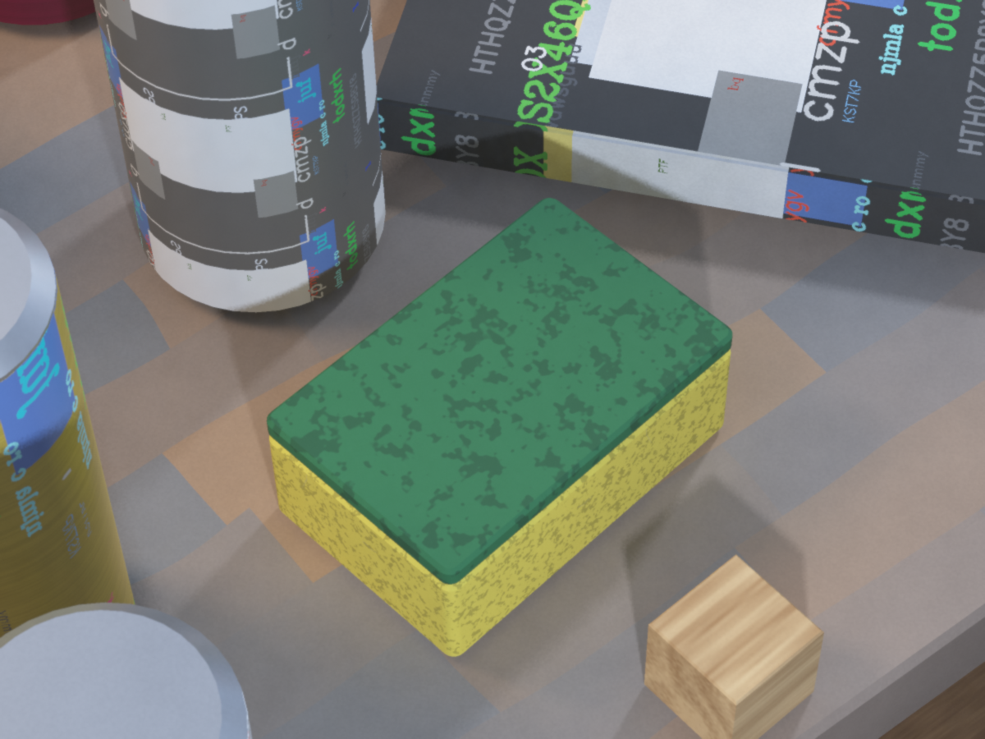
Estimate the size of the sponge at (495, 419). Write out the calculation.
Physical size ≈ 10.2 cm
Endpoints: (336, 558), (660, 276)
Size in pixels = √((660 - 336)² + (558 - 276)²) = 430 px
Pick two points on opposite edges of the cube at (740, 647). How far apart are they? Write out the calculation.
Physical size ≈ 3.7 cm
Endpoints: (677, 714), (786, 599)
Size in pixels = √((786 - 677)² + (714 - 599)²) = 158 px
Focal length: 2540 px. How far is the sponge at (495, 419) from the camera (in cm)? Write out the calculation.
Distance = focal length · physical size / size in pixels = 2540 · 10.2 / 430 = 60.3 cm
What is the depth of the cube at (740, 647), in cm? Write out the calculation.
Distance = focal length · physical size / size in pixels = 2540 · 3.7 / 158 = 59.5 cm
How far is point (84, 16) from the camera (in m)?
0.718
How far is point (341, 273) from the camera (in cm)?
64.7
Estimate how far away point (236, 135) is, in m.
0.593
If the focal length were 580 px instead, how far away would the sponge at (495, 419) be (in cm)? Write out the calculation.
Distance = focal length · physical size / size in pixels = 580 · 10.2 / 430 = 13.8 cm
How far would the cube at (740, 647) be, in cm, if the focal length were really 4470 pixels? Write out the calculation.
Distance = focal length · physical size / size in pixels = 4470 · 3.7 / 158 = 104.7 cm
